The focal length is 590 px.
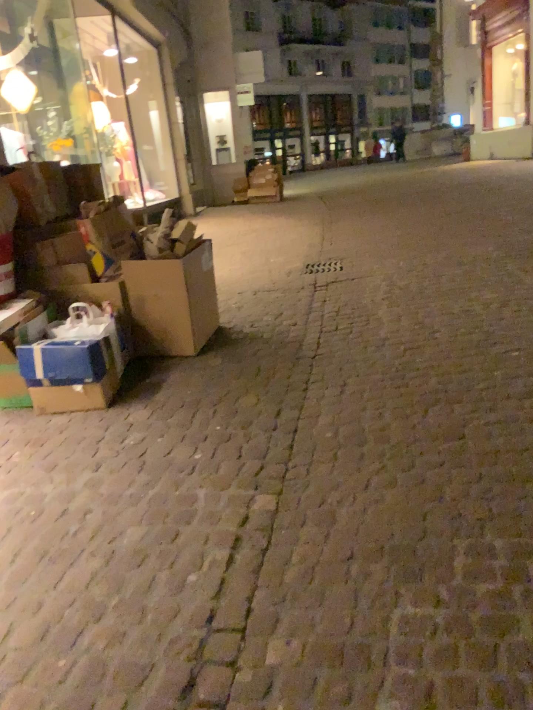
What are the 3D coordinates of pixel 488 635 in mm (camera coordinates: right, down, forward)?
(570, 736, 1495)

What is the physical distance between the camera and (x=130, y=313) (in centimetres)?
368

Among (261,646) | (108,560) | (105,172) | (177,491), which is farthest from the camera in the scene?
(105,172)

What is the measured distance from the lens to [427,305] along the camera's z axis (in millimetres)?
3910

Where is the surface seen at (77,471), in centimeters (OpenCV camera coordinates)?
(-82, 54, 255)

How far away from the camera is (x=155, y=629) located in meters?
1.71

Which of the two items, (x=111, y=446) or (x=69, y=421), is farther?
(x=69, y=421)

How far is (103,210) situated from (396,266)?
2.54m

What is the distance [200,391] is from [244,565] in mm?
1378

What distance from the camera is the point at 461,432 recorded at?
2.40m

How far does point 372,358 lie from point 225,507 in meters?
1.40

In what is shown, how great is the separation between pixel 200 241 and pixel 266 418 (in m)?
1.50

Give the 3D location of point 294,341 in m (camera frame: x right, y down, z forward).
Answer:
(0.18, -0.04, 3.71)

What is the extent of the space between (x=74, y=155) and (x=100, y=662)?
3342 millimetres

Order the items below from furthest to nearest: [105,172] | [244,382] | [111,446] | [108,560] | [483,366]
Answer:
1. [105,172]
2. [244,382]
3. [483,366]
4. [111,446]
5. [108,560]

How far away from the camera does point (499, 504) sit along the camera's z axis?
1.94 metres

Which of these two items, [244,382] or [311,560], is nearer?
[311,560]

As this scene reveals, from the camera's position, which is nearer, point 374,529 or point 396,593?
point 396,593

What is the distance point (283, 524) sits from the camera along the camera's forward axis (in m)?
2.08

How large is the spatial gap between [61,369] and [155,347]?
2.49ft

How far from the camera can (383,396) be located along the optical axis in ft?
9.24

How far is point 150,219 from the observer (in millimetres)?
4070

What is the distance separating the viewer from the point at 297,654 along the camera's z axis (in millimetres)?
1555
